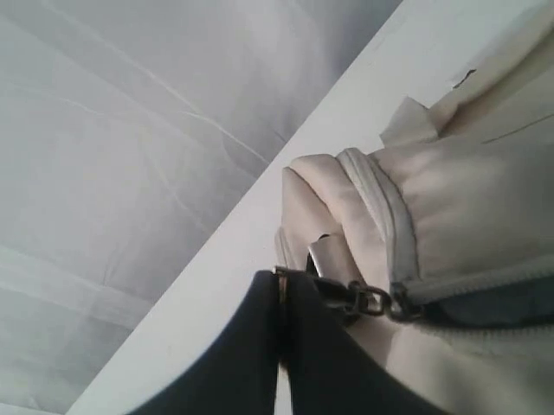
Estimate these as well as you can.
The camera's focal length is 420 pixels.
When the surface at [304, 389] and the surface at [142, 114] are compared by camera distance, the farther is the surface at [142, 114].
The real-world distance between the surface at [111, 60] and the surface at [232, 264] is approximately 12 in.
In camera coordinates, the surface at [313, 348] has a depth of 3 in.
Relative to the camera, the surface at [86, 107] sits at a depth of 22 in.
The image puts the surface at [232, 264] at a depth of 24 in.
